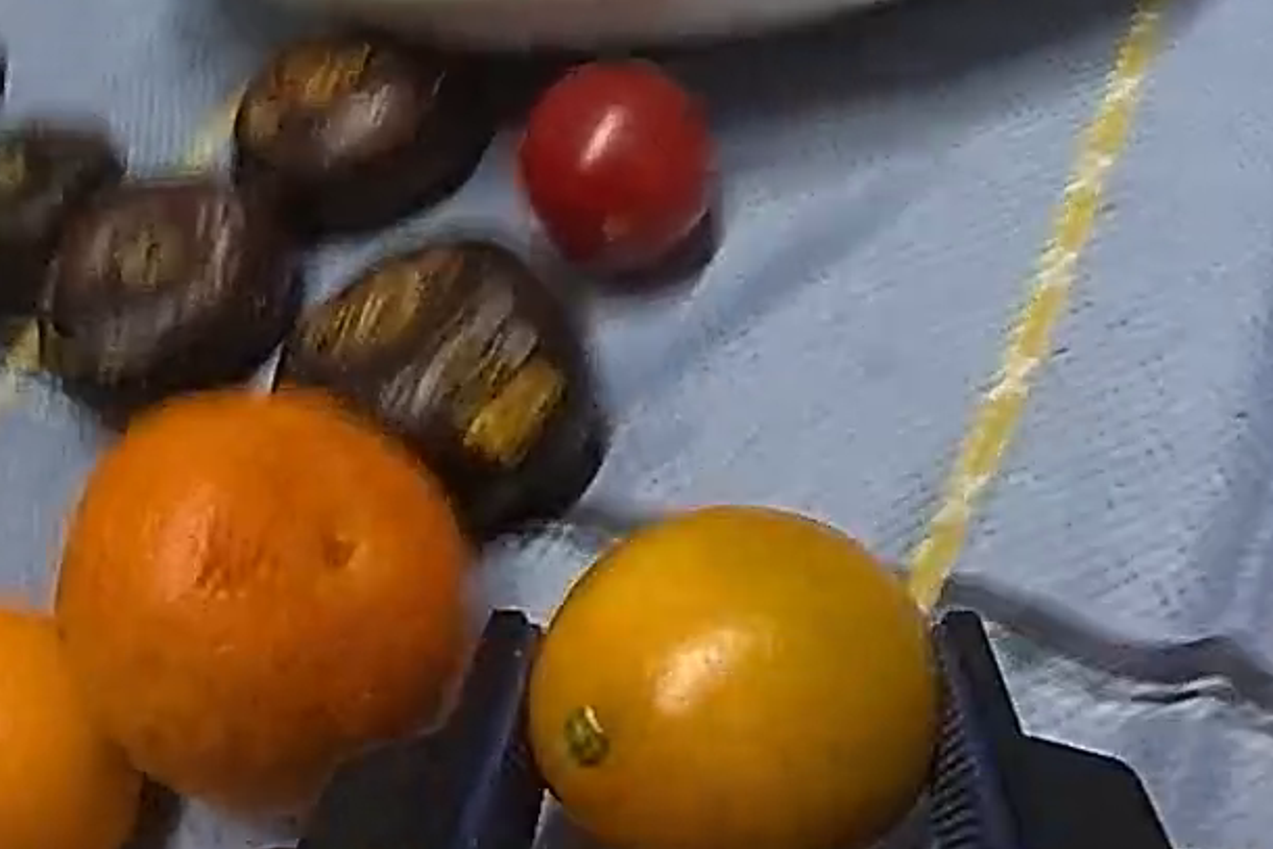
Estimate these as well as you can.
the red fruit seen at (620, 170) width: 27 millimetres
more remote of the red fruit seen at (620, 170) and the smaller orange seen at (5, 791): the red fruit
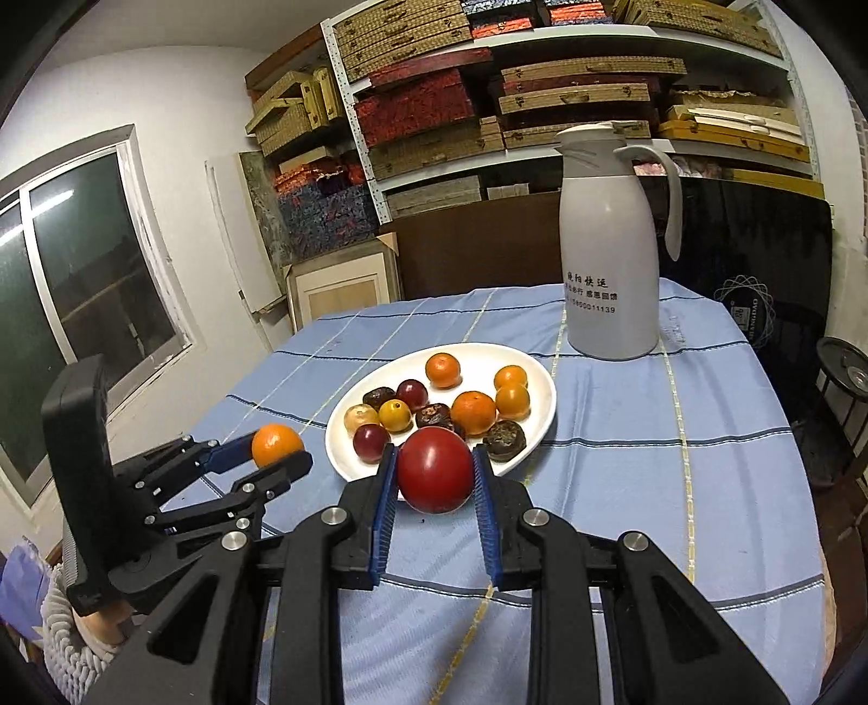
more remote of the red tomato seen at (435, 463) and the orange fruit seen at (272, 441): the orange fruit
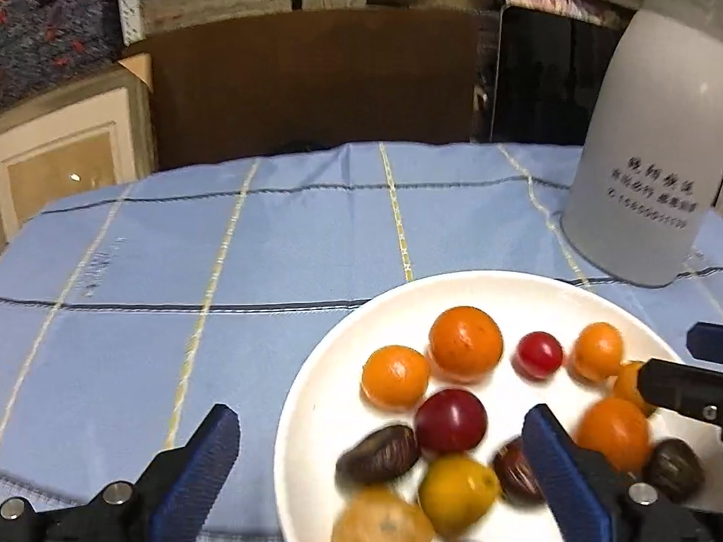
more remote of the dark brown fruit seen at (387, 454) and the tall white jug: the tall white jug
